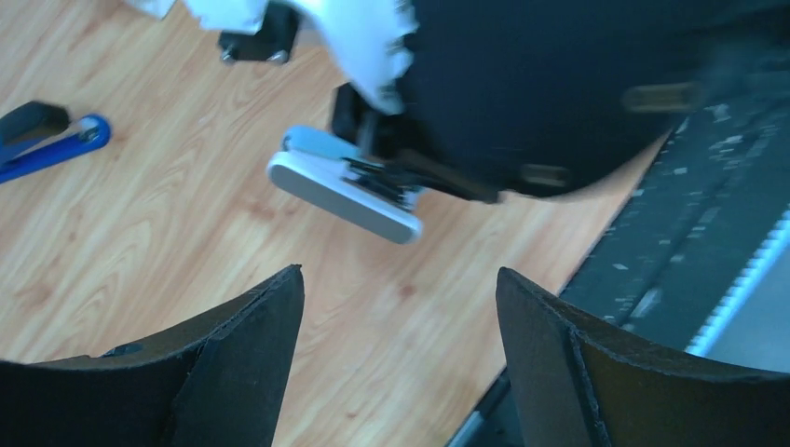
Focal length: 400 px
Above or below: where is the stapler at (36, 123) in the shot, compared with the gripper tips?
above

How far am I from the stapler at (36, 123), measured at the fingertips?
~42.2 centimeters

